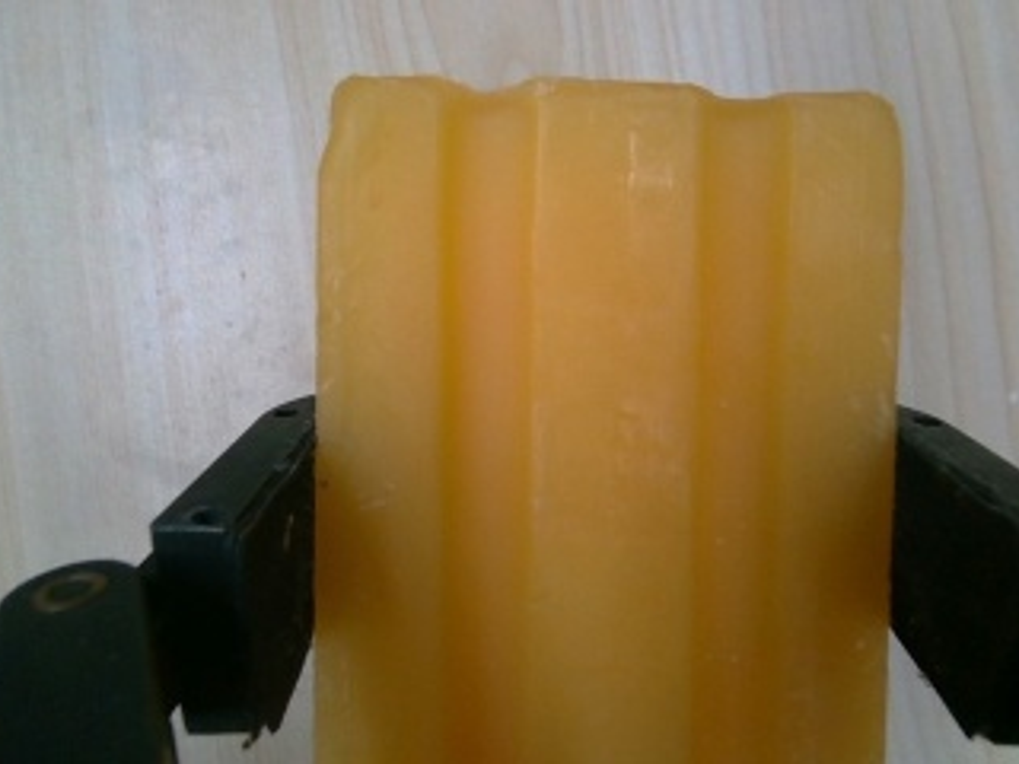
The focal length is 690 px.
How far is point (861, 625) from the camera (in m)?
0.08
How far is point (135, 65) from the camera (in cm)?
18.0
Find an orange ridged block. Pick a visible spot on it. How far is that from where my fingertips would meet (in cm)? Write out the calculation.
Where the fingertips would meet: at (579, 421), depth ≈ 11.2 cm
Orange ridged block: at (609, 431), depth ≈ 7.8 cm
Forward = object depth - fingertip depth = 7.8 - 11.2 = -3.4 cm
Right of the fingertips ≈ 0.1 cm
Down from the fingertips ≈ -0.1 cm
Distance = √(forward² + right² + down²) = √((-3.4)² + 0.1² + (-0.1)²) = 3.4 cm
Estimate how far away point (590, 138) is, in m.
0.08
